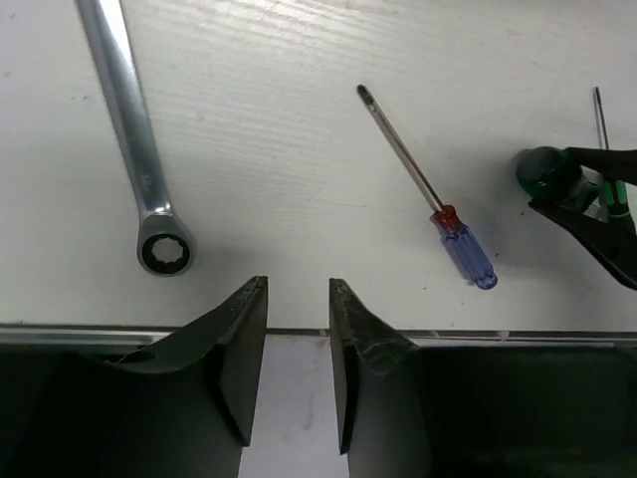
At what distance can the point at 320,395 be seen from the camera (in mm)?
303

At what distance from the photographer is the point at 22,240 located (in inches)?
8.35

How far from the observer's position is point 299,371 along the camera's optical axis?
28.9cm

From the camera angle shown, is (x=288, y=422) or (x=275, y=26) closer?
(x=275, y=26)

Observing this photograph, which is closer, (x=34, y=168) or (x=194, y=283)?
(x=34, y=168)

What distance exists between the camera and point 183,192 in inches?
8.76

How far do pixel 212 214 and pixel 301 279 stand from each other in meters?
0.073

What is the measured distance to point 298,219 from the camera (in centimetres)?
24.5

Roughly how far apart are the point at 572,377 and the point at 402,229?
0.778 feet

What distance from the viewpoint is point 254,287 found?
0.130m

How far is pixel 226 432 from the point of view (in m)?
0.081

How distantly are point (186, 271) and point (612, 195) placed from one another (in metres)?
0.287

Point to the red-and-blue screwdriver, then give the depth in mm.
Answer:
(444,219), 260 mm

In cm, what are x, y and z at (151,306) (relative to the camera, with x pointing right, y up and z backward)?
(-10.0, -4.0, -24.5)

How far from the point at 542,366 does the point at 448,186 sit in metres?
0.244

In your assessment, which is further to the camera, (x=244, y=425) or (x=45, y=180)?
(x=45, y=180)

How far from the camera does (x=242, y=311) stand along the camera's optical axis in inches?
4.14

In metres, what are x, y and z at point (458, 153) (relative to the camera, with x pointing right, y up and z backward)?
(0.096, 0.058, -0.253)
